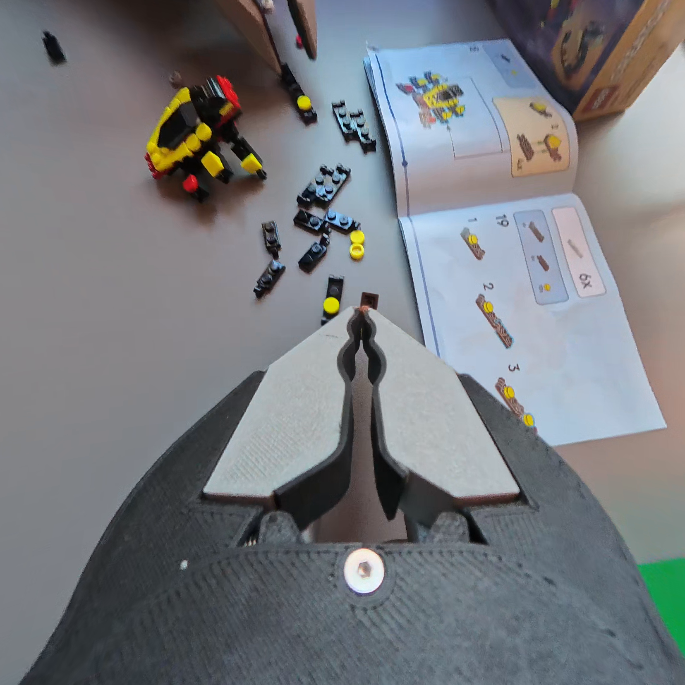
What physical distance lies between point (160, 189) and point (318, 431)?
198 mm

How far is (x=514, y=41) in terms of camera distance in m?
0.220

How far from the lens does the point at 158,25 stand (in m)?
0.246

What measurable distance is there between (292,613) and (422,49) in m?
0.298

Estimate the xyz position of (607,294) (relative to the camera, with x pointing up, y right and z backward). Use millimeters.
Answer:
(25, 138, -164)

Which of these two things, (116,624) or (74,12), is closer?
(116,624)

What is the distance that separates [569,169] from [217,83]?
0.638ft

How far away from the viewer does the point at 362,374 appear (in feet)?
0.544

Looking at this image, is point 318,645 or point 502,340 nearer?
point 318,645

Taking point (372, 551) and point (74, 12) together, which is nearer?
point (372, 551)

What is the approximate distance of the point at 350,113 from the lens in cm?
20.8

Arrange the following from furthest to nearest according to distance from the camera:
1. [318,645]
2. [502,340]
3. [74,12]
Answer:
[74,12] → [502,340] → [318,645]

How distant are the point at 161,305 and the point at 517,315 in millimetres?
187

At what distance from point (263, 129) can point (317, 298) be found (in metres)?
0.122

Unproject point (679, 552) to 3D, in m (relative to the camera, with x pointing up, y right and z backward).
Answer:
(-0.090, 0.145, -0.134)

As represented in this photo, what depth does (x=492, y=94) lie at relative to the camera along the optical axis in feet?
0.627

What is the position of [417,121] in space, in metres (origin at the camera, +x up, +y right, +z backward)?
(0.124, 0.043, -0.184)

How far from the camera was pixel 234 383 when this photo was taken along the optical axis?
169mm

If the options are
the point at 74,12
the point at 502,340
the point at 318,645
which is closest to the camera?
the point at 318,645

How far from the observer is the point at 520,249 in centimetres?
17.4

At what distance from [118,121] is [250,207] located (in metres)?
0.112

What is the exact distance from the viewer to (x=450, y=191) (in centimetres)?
18.3

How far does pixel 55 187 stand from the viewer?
211mm
